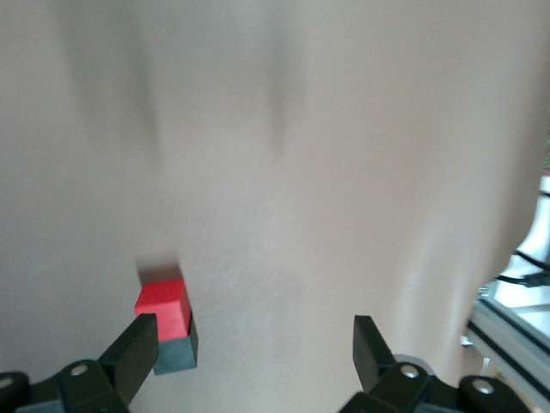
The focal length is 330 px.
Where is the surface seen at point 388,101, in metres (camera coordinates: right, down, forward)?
(0.086, -0.084, 0.257)

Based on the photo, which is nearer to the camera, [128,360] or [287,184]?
[128,360]

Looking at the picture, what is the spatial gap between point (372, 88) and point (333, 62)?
1.43 inches

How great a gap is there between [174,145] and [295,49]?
0.109 m

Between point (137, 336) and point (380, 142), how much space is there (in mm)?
220

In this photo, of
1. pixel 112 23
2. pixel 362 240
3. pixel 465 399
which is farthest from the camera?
pixel 362 240

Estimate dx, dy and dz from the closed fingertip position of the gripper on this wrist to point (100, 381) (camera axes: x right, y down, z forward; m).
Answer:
(-0.043, -0.010, -0.065)

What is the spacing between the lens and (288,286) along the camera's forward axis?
0.299 meters

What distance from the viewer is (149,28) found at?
0.214 m

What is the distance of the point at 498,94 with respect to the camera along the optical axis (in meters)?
0.275

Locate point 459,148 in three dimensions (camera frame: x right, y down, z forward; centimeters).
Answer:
(15.7, -5.3, 28.6)

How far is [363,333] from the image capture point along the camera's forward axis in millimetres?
133

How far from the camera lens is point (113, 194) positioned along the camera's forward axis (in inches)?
9.73

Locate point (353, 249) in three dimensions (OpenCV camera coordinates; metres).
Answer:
(0.068, 0.036, 0.298)

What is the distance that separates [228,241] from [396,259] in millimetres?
158

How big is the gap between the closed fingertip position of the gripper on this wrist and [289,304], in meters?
0.145

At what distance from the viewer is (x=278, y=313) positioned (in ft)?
1.005

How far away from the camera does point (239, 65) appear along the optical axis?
0.229m

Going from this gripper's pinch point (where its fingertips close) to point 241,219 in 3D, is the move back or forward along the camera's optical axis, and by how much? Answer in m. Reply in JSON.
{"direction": "forward", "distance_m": 0.105}

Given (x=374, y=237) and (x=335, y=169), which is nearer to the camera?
(x=335, y=169)

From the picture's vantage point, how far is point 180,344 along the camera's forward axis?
25.7 centimetres

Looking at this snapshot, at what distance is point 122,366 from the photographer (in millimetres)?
118

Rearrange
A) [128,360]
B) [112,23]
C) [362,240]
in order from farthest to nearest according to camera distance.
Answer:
[362,240] → [112,23] → [128,360]

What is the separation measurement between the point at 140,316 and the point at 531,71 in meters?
0.339

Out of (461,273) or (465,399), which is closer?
(465,399)

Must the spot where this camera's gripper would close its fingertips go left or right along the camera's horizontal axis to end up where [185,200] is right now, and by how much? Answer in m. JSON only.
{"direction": "left", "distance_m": 0.061}

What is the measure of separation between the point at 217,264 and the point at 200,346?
86mm
